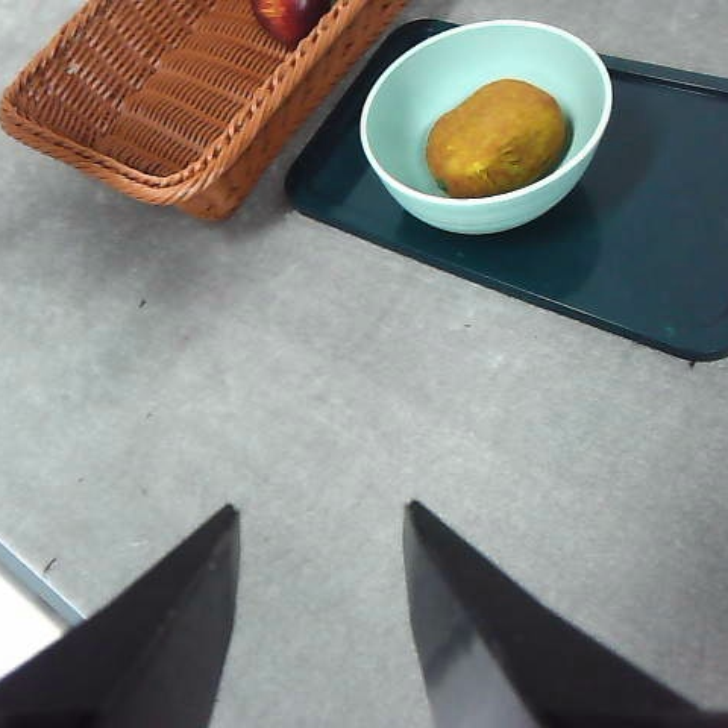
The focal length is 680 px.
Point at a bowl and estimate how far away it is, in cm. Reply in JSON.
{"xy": [469, 56], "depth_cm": 37.7}
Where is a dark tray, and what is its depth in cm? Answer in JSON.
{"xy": [665, 249], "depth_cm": 34.0}
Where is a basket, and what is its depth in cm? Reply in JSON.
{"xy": [170, 99], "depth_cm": 49.0}
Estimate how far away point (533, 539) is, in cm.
29.9
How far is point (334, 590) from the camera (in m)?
0.312
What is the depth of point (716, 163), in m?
0.354
